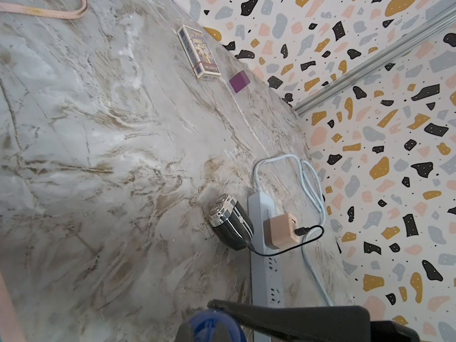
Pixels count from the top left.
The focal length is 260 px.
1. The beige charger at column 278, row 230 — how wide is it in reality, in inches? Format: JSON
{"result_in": 1.7}
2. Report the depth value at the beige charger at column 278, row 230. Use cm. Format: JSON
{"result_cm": 37.8}
